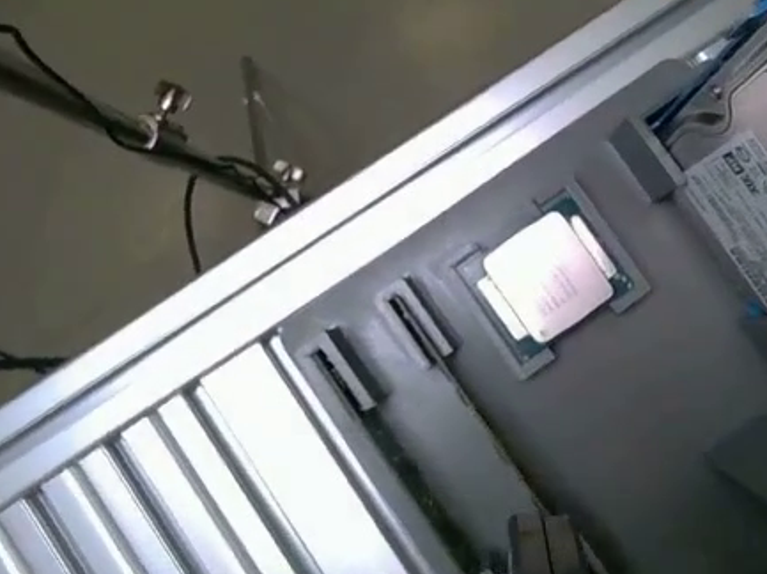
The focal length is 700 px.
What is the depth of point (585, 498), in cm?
28.2
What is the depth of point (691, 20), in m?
0.30
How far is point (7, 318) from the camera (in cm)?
114.0
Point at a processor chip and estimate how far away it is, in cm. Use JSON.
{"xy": [546, 275], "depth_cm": 27.5}
